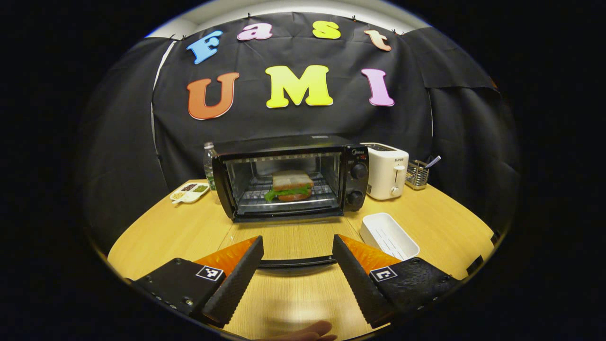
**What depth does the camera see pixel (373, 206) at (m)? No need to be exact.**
0.38 m

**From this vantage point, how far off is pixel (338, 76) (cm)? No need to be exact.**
61 cm

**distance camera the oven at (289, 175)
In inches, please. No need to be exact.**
16 in

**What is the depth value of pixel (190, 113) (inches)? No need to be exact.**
23 in

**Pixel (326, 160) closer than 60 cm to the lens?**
yes

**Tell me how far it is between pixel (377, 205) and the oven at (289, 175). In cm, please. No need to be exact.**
27 cm

